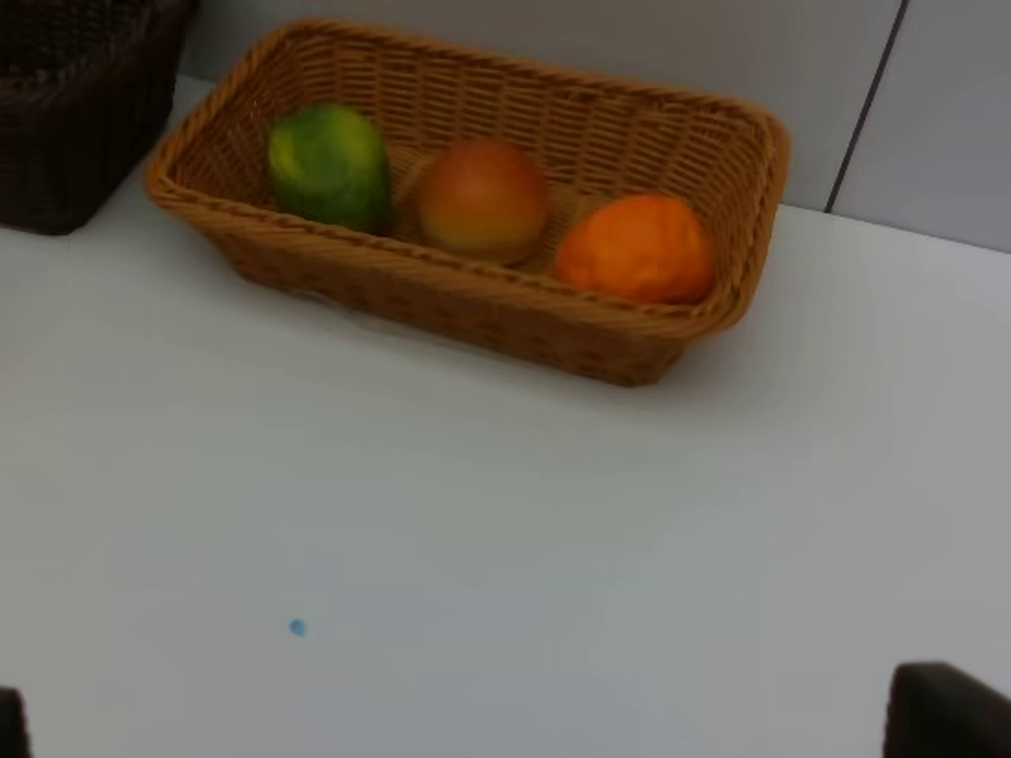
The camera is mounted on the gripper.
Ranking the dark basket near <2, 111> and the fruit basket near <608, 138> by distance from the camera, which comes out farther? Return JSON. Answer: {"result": "fruit basket"}
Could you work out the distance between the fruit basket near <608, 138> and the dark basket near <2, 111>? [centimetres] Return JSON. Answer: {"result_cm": 29.7}
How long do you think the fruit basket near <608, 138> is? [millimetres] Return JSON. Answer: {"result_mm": 280}
